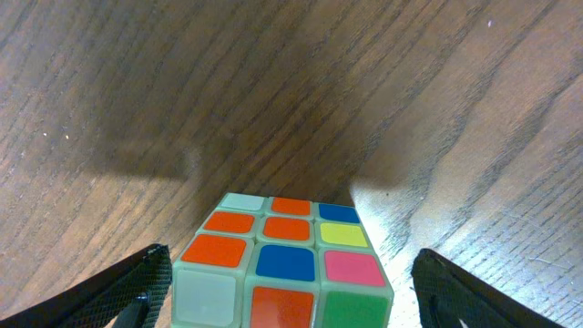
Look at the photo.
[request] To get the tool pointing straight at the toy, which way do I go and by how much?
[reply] Left by 0.2 centimetres / up by 1.5 centimetres.
